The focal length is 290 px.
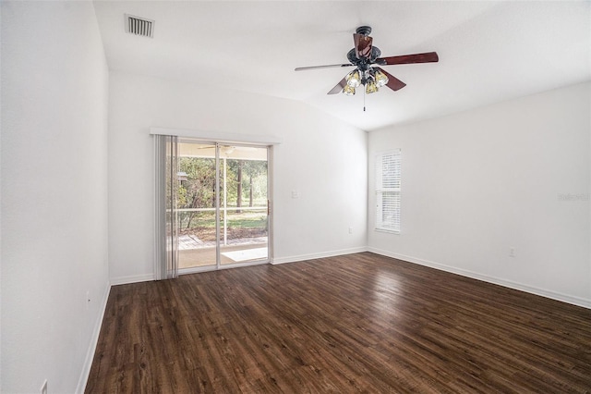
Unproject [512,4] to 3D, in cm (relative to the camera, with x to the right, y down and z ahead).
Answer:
(192, -170, 254)

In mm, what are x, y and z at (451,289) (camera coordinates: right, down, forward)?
(2179, 1299, 4016)

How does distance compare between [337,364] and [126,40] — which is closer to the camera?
[337,364]

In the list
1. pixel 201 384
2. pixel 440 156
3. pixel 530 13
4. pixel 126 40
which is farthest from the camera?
pixel 440 156

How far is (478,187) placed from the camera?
14.7 feet

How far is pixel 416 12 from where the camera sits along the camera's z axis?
276 cm

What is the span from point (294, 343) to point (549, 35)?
12.6ft

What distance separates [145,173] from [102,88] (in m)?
1.29

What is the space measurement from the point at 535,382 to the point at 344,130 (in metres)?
4.96

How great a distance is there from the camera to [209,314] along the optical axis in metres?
3.21

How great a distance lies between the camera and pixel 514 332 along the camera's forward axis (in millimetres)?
2811

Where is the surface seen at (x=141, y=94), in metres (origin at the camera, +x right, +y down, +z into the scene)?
(-2.31, -1.53, 4.31)

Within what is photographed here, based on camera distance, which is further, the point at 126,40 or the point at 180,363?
the point at 126,40

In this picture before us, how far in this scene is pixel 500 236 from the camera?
13.9ft

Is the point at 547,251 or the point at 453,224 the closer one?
the point at 547,251

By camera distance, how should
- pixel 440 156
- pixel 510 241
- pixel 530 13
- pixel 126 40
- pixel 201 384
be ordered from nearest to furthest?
1. pixel 201 384
2. pixel 530 13
3. pixel 126 40
4. pixel 510 241
5. pixel 440 156

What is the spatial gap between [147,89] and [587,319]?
629 centimetres

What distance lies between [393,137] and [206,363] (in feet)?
17.0

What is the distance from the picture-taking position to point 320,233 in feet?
19.2

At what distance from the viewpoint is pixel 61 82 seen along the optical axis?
5.32ft

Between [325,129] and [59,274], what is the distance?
16.6 feet

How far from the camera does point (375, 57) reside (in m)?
2.89

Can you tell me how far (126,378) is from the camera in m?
2.12
